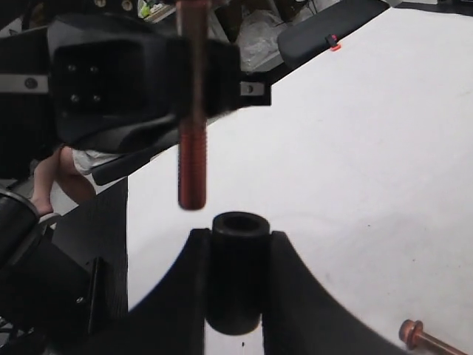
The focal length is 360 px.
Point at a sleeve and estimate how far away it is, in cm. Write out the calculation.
Position in the image: (238, 281)
Endpoints: (235, 335), (240, 212)
Size in the image = √((240 − 235)² + (335 − 212)²) = 123 px
True size ≈ 3.6 cm
Distance from the camera = focal length × true size / size in the image = 360 × 3.6 / 123 = 10.5 cm
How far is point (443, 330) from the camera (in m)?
0.23
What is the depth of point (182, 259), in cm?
10.1
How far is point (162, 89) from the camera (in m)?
0.11
